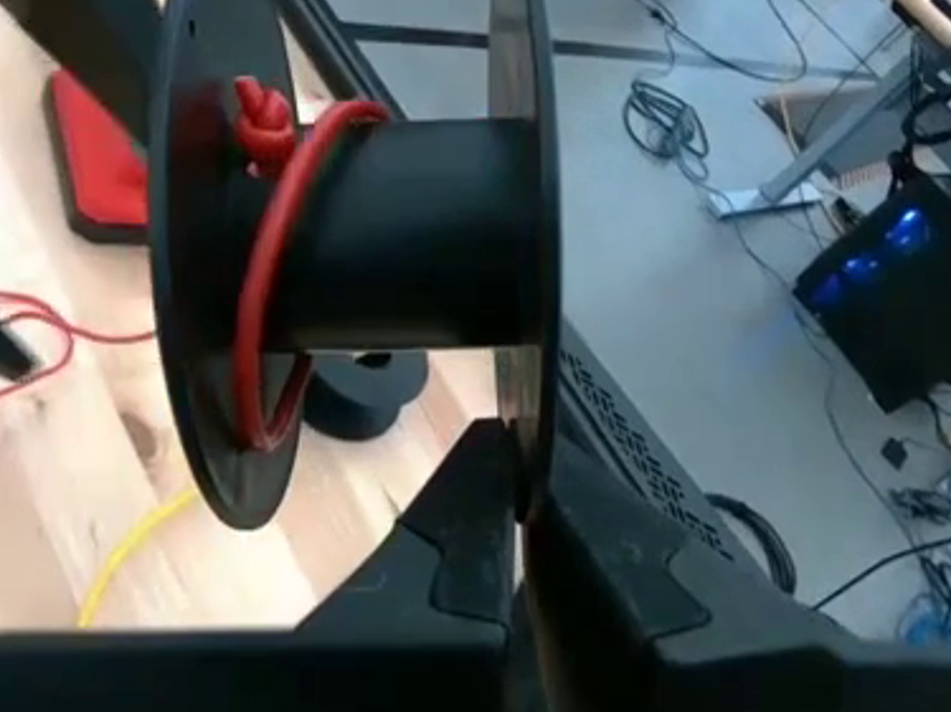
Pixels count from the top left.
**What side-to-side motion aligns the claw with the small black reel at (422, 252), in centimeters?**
1.3 left

